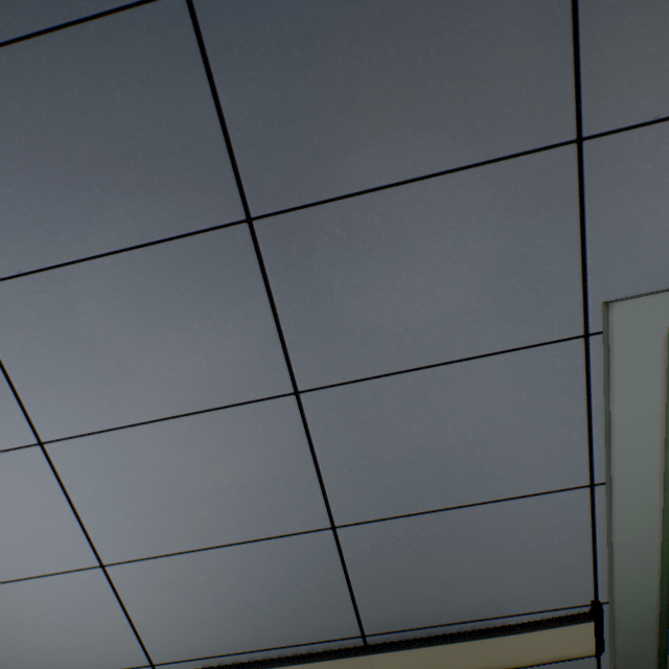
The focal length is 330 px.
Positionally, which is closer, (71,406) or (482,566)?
(71,406)

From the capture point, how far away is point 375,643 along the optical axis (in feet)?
3.84

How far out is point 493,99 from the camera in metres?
0.77

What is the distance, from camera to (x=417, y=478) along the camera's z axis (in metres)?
1.04

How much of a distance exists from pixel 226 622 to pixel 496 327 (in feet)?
4.52

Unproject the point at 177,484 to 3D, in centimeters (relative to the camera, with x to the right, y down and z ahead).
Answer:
(-50, 48, 106)

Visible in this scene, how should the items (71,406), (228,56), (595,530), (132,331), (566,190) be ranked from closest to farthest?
(228,56), (566,190), (132,331), (71,406), (595,530)

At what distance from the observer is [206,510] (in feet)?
3.55

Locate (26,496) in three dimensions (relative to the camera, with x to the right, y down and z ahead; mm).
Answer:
(-996, 522, 1082)

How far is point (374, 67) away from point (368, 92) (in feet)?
0.17

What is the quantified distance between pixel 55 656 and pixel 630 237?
2.37 metres

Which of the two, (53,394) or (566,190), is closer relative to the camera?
(566,190)

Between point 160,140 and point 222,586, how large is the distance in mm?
1394

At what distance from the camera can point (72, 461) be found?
1.05 meters

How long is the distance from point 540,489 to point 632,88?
1.08 metres

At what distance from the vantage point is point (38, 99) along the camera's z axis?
791mm

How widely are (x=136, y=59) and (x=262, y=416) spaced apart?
0.93 metres

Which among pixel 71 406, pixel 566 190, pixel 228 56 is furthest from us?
pixel 71 406

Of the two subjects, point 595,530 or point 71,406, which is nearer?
point 71,406

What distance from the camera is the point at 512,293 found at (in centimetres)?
88

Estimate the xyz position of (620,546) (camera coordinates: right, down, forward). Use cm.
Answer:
(90, 67, 106)

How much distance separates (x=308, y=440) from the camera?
101 cm

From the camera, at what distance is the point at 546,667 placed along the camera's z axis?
123cm
